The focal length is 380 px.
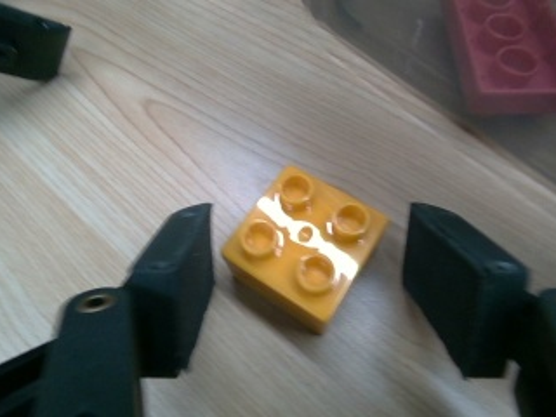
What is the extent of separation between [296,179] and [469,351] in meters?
0.049

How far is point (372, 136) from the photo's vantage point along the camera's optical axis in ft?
0.427

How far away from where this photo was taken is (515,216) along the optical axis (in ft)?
0.372

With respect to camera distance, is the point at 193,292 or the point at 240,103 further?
the point at 240,103

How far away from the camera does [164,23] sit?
166mm

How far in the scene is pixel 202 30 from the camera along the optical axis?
0.162 m

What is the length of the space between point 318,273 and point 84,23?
161mm

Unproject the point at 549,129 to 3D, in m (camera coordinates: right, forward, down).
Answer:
(0.091, 0.125, -0.026)

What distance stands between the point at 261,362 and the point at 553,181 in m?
0.105

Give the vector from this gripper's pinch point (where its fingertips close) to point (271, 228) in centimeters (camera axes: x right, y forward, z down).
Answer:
(-1.0, -2.6, -0.4)

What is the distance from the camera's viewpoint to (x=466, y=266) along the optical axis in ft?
0.227

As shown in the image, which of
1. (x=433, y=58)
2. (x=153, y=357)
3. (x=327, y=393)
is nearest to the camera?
(x=153, y=357)

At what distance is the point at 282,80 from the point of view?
0.145 metres

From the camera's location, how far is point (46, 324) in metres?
0.108

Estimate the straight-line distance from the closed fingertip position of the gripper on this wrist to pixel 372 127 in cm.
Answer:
4.8

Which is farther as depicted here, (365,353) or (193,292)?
(365,353)

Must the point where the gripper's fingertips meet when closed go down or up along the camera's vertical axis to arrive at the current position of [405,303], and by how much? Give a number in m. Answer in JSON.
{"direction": "down", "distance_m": 0.018}

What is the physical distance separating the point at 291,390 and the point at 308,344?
0.012 metres

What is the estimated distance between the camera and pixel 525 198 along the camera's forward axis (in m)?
0.116

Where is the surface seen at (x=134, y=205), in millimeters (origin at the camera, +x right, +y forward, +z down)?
(-47, 124, -1)

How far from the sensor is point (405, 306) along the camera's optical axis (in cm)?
10.3

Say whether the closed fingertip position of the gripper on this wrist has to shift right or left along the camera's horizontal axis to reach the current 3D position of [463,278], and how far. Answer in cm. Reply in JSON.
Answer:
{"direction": "right", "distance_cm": 2.6}

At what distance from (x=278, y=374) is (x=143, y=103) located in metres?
0.109

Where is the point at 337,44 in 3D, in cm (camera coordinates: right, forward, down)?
(2.4, 15.2, -6.6)

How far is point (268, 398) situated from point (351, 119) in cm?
9.4

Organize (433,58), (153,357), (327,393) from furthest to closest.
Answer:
(433,58)
(327,393)
(153,357)

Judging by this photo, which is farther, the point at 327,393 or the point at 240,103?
the point at 240,103
